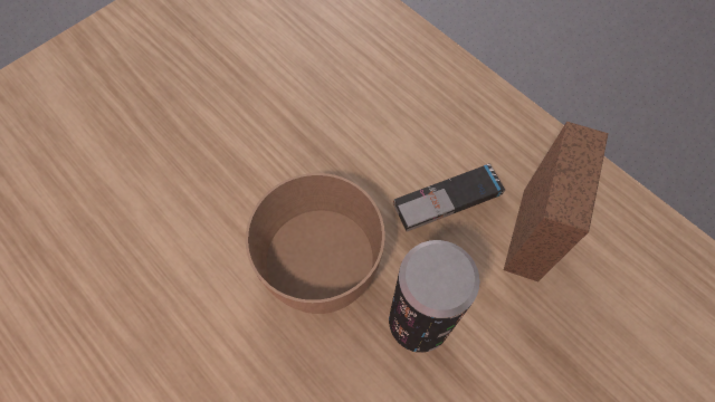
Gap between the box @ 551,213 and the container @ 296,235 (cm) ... 11.0
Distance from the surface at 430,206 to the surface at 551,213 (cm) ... 14.0
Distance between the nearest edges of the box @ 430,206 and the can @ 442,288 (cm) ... 5.8
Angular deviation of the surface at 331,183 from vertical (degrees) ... 3
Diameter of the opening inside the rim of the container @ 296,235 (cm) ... 10.8
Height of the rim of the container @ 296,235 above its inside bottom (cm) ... 6.0
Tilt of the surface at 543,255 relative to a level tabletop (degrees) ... 90
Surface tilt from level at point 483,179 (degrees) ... 0
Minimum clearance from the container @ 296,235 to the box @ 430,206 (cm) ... 3.3
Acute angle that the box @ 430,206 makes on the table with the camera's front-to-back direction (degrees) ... 68
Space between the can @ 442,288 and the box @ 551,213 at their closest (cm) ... 6.5
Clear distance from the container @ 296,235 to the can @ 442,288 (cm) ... 2.1
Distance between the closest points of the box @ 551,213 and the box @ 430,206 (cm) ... 1.8
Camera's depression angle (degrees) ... 65
